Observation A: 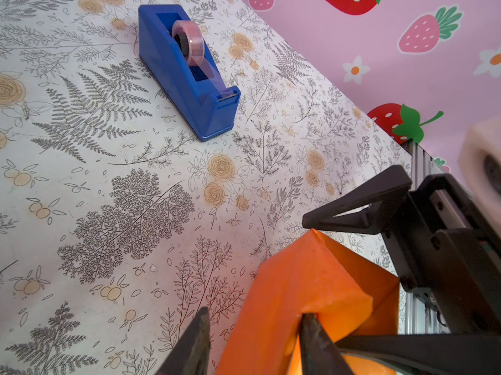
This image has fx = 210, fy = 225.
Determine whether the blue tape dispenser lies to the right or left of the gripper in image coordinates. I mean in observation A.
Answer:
Left
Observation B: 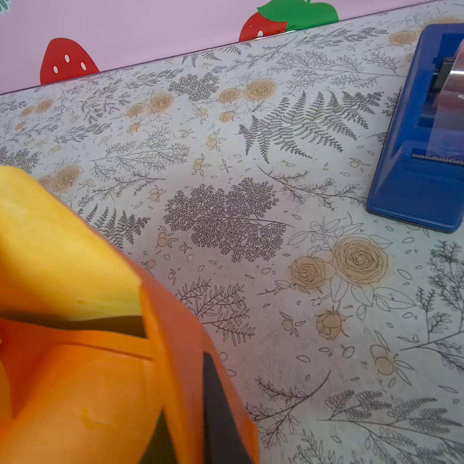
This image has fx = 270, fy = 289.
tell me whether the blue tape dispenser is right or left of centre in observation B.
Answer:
Right
